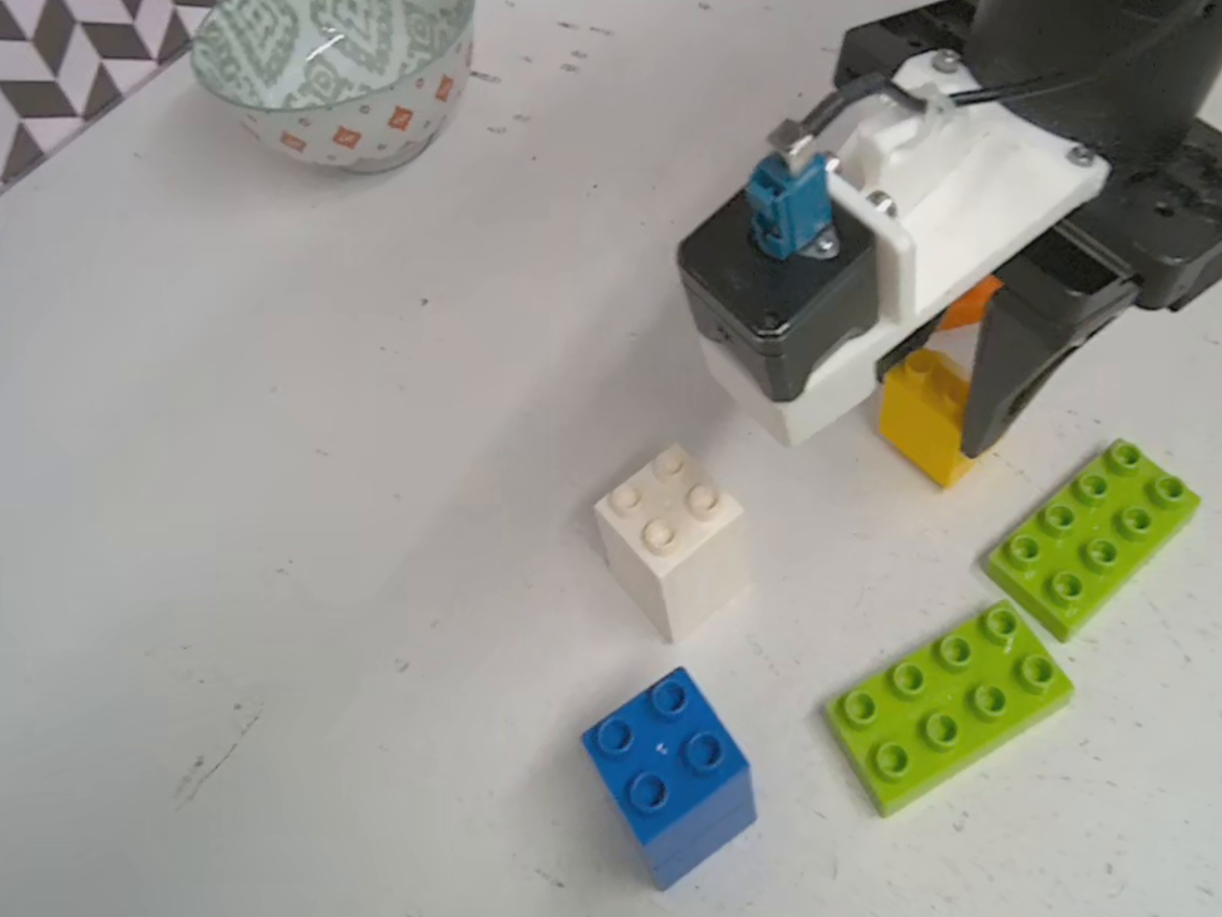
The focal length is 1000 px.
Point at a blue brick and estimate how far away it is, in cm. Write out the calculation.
Location: (661, 749)
Endpoints: (619, 812), (731, 738)
Apparent size = sqrt((731 - 619)^2 + (812 - 738)^2) = 134 px
Actual size: about 3.1 cm
Distance = focal length * actual size / apparent size = 1000 * 3.1 / 134 = 23.1 cm
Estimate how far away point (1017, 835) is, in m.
0.26
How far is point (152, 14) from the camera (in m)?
0.50
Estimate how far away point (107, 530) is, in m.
0.34
